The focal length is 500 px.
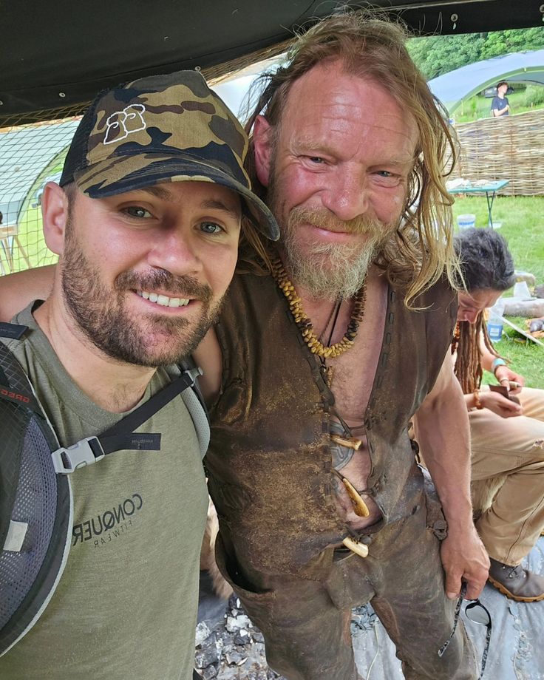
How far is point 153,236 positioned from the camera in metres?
0.86

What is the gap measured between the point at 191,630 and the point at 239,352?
0.67 metres

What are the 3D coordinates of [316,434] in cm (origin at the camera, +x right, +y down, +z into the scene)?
(13, 27, 141)

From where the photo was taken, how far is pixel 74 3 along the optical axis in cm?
154

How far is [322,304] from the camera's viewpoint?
152 cm

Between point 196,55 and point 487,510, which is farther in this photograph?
point 487,510

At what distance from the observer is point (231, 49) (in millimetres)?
1868

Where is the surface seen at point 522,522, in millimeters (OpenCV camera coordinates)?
(1474, 1075, 2916)

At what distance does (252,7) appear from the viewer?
1.72m

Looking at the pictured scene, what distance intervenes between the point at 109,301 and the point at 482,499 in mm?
2913

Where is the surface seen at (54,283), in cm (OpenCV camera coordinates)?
(-44, -12, 101)

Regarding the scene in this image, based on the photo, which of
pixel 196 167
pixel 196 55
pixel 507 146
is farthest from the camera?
pixel 507 146

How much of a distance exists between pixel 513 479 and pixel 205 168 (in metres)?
2.82

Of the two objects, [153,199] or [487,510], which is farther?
[487,510]

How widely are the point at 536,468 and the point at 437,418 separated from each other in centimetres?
141

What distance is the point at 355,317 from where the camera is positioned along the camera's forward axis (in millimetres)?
1522

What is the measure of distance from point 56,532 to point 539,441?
2.79 m

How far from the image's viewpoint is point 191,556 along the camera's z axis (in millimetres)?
1097

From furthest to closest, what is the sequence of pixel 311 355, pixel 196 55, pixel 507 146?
pixel 507 146
pixel 196 55
pixel 311 355

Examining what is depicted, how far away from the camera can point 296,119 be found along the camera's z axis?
1.33m

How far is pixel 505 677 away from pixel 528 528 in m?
0.82

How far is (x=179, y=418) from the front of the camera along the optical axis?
1074mm

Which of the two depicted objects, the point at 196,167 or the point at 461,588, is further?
the point at 461,588
